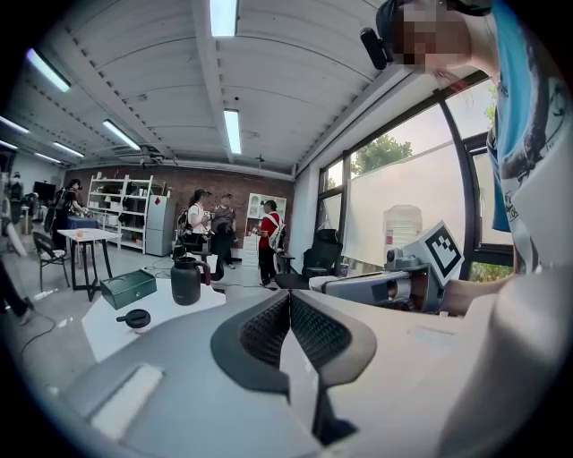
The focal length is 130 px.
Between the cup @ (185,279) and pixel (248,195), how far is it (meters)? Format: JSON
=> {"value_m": 3.33}
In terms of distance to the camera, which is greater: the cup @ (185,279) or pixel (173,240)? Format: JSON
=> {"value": "pixel (173,240)"}
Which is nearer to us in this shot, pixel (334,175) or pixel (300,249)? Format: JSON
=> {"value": "pixel (334,175)"}
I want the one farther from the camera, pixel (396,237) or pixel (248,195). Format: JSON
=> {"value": "pixel (248,195)"}
